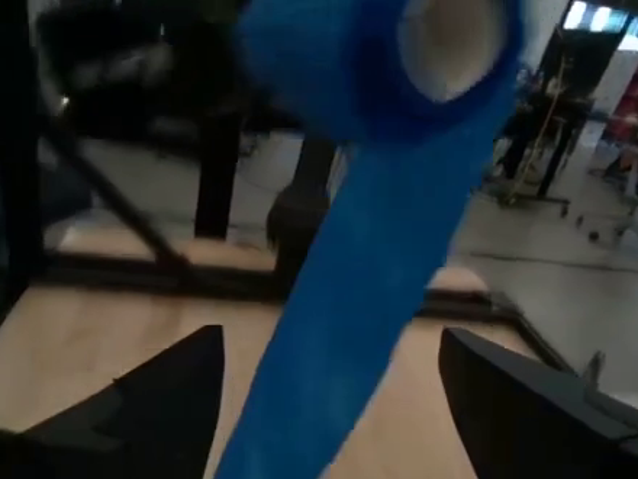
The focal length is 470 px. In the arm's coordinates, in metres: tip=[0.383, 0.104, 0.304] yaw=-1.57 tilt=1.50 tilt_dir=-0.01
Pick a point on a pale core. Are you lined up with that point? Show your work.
Pale core: pixel (456, 29)
Where the gripper would land, going straight down: (333, 343)
Error right in the picture ≈ 0.013 m
Error up in the picture ≈ 0.010 m
Picture right, in the arm's axes = (cos(yaw), sin(yaw)) = (cos(-1.57), sin(-1.57)) = (0.001, -1.000)
Picture up, in the arm's axes = (-sin(yaw), cos(yaw)) = (1.000, 0.001)
Move = error right · picture right + error up · picture up = 0.013 · (0.001, -1.000) + 0.010 · (1.000, 0.001) = (0.010, -0.013) m
Target = tip + move = (0.383, 0.104) + (0.010, -0.013) = (0.393, 0.091) m
Distance to move = √(0.010² + (-0.013)²) = 0.016 m
Lined up (within 0.02 m)? 0.016 < 0.02, so yes
